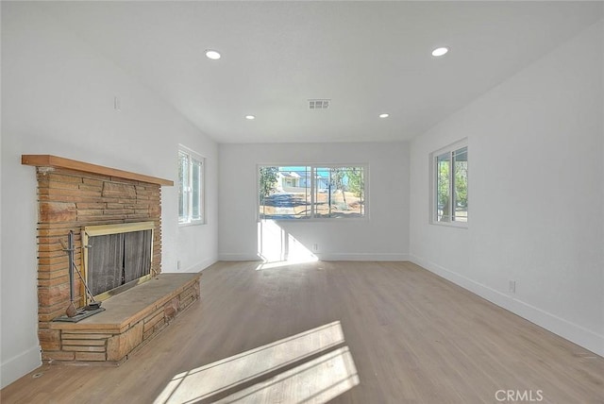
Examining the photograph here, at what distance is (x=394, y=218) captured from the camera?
21.4ft

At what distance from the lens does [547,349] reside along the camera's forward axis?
242 centimetres

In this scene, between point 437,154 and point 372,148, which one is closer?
point 437,154

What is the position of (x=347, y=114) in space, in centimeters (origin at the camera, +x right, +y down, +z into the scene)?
(70, -134, 457)

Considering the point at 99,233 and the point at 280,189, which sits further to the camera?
the point at 280,189

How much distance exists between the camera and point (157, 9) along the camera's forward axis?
84.8 inches

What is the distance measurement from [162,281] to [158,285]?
6.3 inches

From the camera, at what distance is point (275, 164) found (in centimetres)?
661

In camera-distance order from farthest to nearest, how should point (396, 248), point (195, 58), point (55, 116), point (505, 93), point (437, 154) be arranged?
point (396, 248), point (437, 154), point (505, 93), point (195, 58), point (55, 116)

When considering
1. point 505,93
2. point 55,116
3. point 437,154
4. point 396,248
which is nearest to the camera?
point 55,116

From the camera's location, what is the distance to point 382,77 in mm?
3270

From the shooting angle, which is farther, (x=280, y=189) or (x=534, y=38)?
(x=280, y=189)

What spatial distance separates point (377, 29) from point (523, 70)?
185 cm

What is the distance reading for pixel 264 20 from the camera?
2.28 metres

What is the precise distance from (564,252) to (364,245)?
4009mm

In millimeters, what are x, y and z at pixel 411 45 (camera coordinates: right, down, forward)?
(959, -1374, 2623)

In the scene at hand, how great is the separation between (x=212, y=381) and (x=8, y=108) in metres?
2.24

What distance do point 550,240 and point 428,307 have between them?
139cm

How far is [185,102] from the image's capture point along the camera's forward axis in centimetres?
402

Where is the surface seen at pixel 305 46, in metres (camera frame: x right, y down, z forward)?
(0.03, -1.37, 2.63)

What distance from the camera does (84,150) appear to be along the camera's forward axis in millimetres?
2605

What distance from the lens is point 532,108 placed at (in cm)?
304

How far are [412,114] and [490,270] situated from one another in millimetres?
2461
